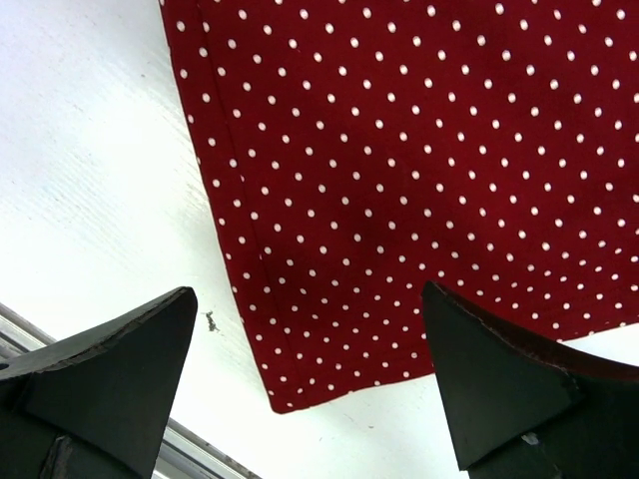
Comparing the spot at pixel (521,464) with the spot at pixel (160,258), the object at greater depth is the spot at pixel (160,258).
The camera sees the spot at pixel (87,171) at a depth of 192 millimetres.
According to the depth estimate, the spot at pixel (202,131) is 183 millimetres from the camera.
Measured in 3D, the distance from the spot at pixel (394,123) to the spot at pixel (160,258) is 136 millimetres.
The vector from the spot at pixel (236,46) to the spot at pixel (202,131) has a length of 40 millimetres.
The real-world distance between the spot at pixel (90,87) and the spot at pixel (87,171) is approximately 39 millimetres.
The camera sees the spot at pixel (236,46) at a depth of 171 millimetres.
